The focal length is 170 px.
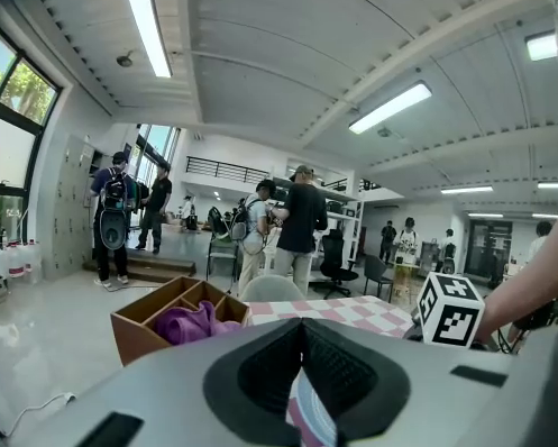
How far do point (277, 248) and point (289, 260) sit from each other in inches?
6.07

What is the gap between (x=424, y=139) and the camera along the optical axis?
7.034ft

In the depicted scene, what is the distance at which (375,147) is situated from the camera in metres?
2.965

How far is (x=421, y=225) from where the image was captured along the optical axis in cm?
443.4

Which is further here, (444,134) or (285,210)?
(444,134)

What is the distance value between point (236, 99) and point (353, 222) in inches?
133.48

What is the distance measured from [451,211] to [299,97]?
5.502m

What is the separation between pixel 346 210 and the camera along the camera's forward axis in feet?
10.923

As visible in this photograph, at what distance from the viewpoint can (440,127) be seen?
5.608ft

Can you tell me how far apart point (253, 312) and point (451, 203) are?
647.3cm

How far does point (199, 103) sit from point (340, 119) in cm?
223.6

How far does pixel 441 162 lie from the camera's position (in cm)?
248.5

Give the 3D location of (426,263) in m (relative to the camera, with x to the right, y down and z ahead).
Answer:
(4.654, 1.224, 4.122)

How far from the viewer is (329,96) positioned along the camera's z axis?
1988 mm

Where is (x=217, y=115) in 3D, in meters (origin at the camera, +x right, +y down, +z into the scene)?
(-1.191, -2.032, 2.883)

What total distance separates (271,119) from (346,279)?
307.4 cm

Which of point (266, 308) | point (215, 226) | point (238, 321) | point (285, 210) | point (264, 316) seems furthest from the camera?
point (215, 226)

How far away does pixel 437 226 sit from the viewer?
4.045 m

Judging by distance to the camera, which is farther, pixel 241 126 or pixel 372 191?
pixel 372 191

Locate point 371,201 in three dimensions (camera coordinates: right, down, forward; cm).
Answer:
(314.8, -80.0, 531.1)

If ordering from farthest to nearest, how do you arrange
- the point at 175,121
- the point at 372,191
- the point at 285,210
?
the point at 372,191 > the point at 175,121 > the point at 285,210

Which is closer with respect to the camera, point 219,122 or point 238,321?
point 238,321

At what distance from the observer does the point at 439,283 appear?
16.2 cm
